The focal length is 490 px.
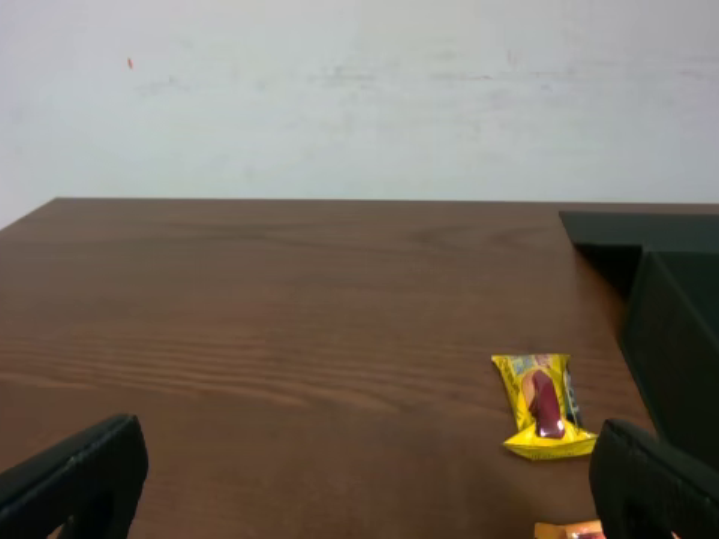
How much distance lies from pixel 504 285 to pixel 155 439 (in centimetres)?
30.9

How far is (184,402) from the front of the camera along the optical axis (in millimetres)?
337

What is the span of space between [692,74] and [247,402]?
1.933 feet

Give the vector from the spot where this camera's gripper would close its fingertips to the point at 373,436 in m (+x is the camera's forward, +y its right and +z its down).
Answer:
(0.209, 0.009, 0.071)

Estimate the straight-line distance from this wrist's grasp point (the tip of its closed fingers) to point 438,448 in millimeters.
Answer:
217

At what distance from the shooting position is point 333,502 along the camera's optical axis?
0.27 m

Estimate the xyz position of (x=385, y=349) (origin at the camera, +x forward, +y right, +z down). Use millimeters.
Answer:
(375, 20, 62)

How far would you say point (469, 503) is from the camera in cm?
26.0

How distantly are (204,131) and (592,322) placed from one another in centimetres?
53.6

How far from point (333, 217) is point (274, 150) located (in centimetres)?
14.7

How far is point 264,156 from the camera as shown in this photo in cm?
66.7

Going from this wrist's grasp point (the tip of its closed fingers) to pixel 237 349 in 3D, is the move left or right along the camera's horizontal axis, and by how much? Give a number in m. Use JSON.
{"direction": "left", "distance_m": 0.096}

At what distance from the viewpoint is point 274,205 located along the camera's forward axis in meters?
0.63

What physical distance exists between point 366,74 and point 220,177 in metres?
0.25

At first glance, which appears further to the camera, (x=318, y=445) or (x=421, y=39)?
(x=421, y=39)

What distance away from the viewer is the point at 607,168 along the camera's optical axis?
0.61m

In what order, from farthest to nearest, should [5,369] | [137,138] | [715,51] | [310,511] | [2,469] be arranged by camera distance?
[137,138]
[715,51]
[5,369]
[2,469]
[310,511]

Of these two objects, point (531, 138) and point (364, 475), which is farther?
point (531, 138)

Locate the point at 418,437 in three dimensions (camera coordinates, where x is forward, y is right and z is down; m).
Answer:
(0.301, 0.037, 0.105)

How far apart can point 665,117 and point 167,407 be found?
61.4 cm

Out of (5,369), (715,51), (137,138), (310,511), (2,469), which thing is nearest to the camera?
(310,511)

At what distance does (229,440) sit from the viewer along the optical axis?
0.31 meters

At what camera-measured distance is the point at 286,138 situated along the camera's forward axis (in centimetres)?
65.1

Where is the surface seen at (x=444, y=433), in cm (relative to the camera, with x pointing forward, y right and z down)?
(30.2, 5.3, 10.2)

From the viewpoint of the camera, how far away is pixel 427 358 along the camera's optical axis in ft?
1.19

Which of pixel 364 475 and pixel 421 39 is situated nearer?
pixel 364 475

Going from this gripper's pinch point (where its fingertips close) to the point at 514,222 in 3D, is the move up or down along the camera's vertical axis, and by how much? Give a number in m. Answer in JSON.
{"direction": "up", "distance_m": 0.088}
